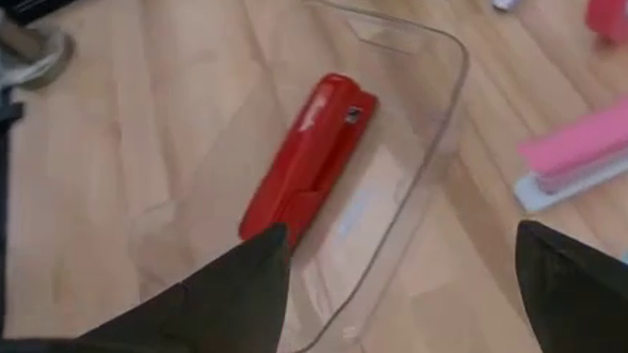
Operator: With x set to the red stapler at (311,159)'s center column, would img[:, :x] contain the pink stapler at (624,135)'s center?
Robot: No.
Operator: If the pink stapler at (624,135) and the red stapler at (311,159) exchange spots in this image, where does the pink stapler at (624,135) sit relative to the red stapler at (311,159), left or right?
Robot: Left.
